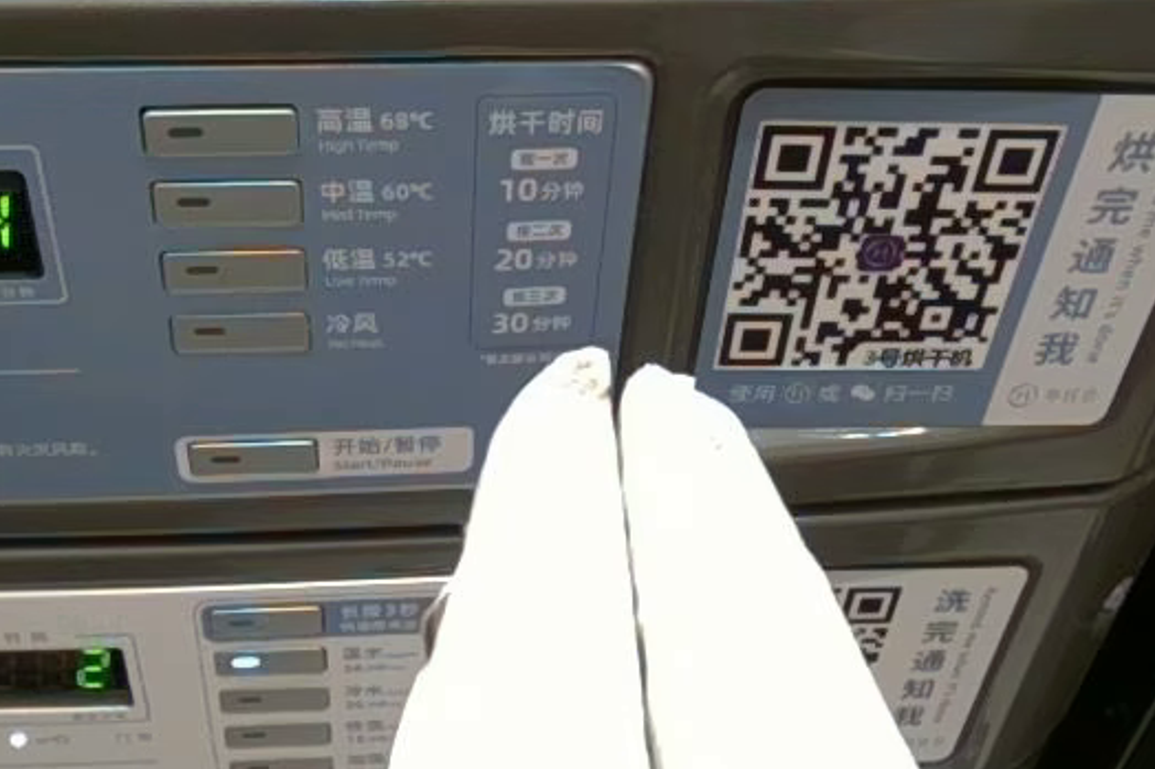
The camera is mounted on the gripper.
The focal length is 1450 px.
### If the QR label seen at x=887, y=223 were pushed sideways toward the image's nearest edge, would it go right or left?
right

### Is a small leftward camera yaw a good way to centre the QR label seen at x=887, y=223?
no

